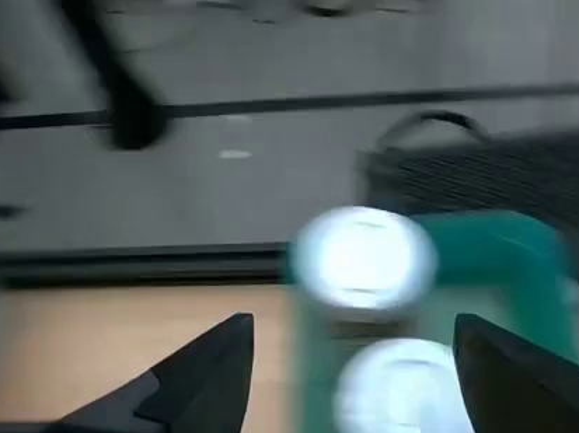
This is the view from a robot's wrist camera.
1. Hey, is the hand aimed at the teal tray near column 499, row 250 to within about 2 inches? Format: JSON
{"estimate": false}
